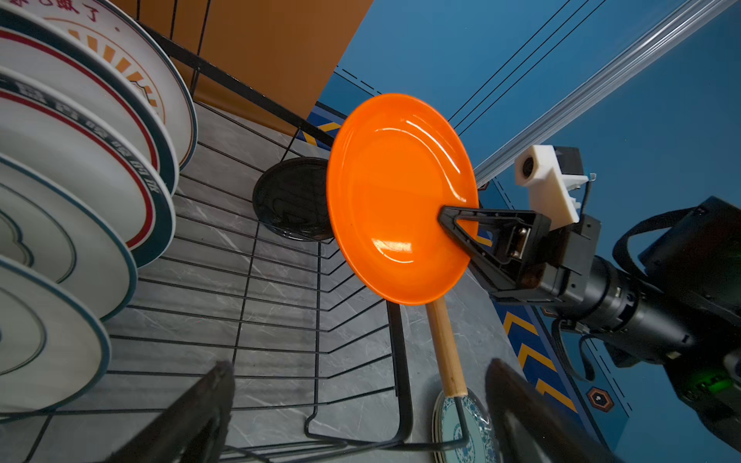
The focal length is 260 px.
(1) If the hand keeps moving straight where it points, how far until the fingertips are level with the orange plate at (400, 171)?
Solution: 15.9 cm
(2) The cream plate at (91, 20): still ahead of the fingertips after they advance 10 cm in the direction they face? Return a boolean.
Solution: true
(3) Which way should you move, and how far in each direction, so you point directly at the orange plate at (400, 171)?
Solution: right by 3.6 cm and up by 2.8 cm
(4) how much do i slide the jaws over and up or down so they're lined up on the cream plate at (91, 20)
Solution: left by 22.5 cm and up by 13.6 cm
